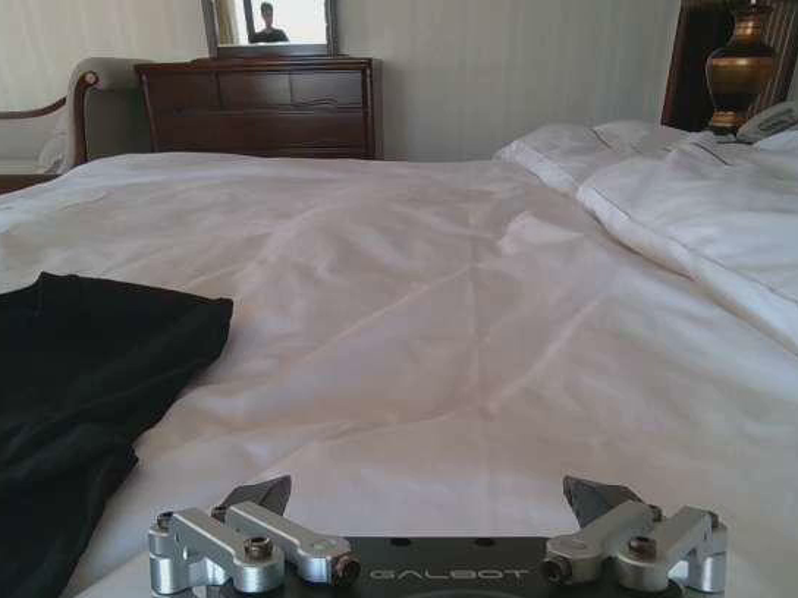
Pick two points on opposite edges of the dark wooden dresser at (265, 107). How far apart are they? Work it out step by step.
Actual size ≈ 115.5 cm
Edge pixels: (147, 107), (379, 107)
Size in pixels = 379 - 147 = 232 px
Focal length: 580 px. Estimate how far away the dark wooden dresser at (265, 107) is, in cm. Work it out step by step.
Depth = focal length * actual size / size in pixels = 580 * 115.5 / 232 = 288.8 cm
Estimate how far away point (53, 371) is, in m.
0.449
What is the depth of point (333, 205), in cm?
86.5
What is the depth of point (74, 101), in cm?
259.5
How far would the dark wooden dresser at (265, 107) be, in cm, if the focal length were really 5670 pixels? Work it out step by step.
Depth = focal length * actual size / size in pixels = 5670 * 115.5 / 232 = 2822.8 cm
